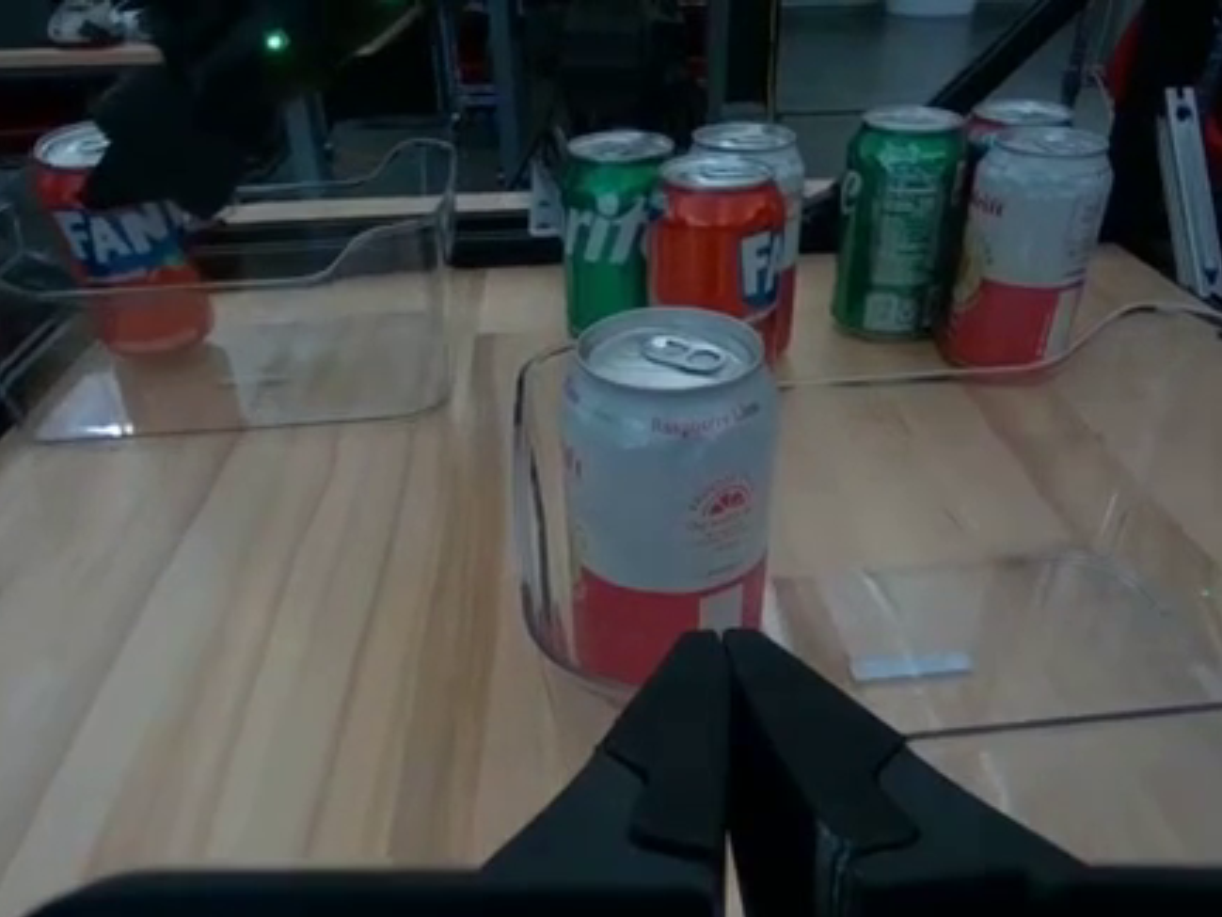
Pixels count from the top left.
From one end to the other, the green can seen at [904, 165] is roughly 12 cm.
Side to side, the width of the green can seen at [904, 165] is about 6 cm.
Seen from the camera, the red can seen at [721, 207] lies at a depth of 41 cm.
For the silver-and-red can seen at [670, 418] versus the green can seen at [904, 165], the deeper object is the green can.
